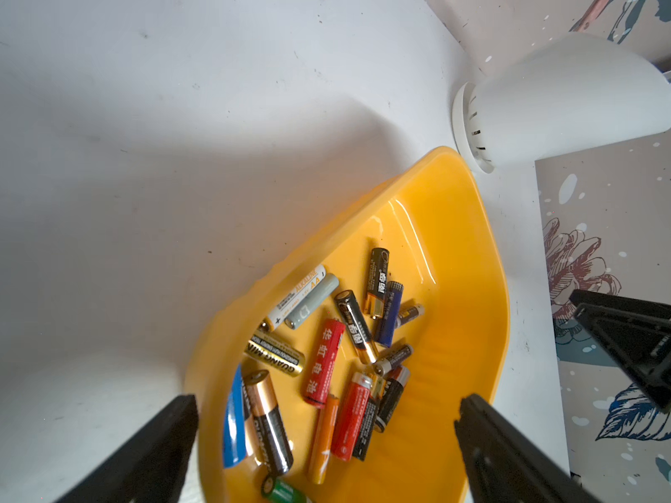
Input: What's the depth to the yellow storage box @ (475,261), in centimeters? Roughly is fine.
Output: The depth is 25 centimeters.
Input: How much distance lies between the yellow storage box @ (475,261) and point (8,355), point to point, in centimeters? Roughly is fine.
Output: ~28 centimeters
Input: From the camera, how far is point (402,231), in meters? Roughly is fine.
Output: The depth is 0.26 meters.
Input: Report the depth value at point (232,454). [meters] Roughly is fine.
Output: 0.13 meters.
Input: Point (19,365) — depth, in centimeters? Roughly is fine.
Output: Its depth is about 10 centimeters.
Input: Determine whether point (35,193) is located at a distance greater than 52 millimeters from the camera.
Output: yes
